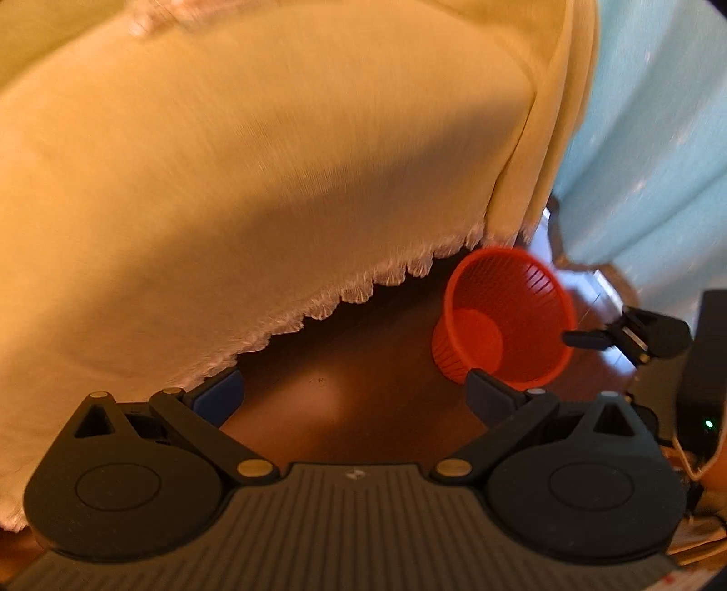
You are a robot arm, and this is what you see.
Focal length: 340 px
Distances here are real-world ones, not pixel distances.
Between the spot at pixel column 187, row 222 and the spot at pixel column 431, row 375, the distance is 0.475m.
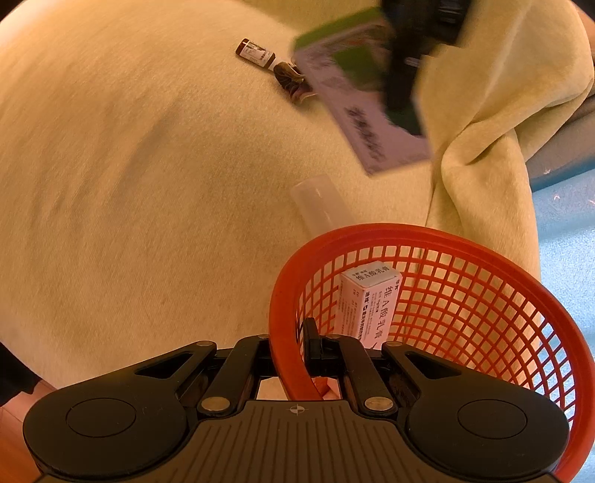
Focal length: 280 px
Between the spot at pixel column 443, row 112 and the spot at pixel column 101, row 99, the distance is 0.493m.
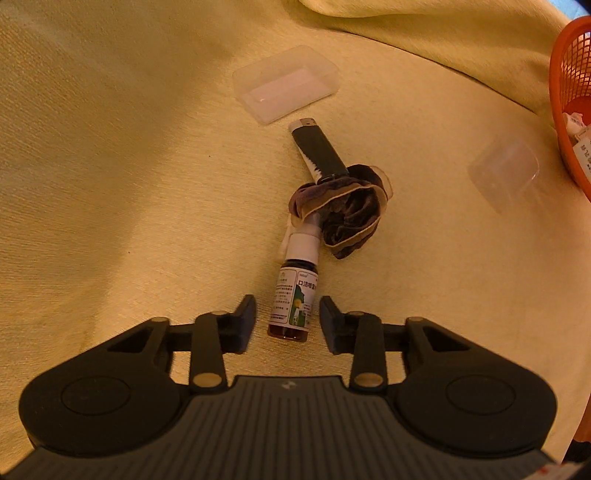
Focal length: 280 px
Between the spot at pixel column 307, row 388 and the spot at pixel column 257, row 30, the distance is 0.349m.
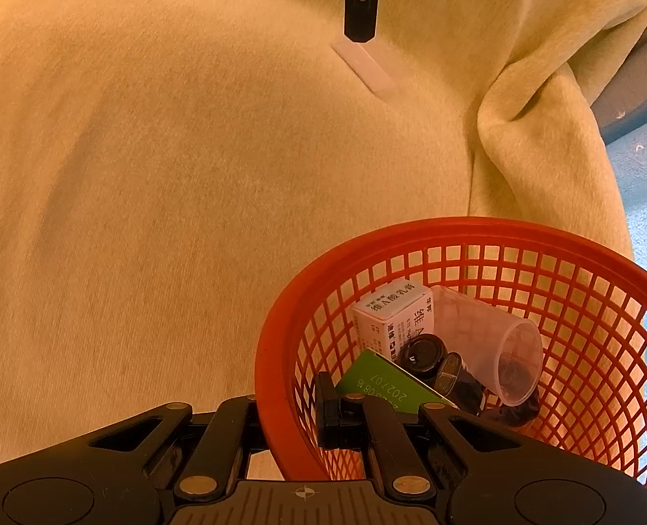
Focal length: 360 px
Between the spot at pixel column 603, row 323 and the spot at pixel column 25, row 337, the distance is 0.350m.
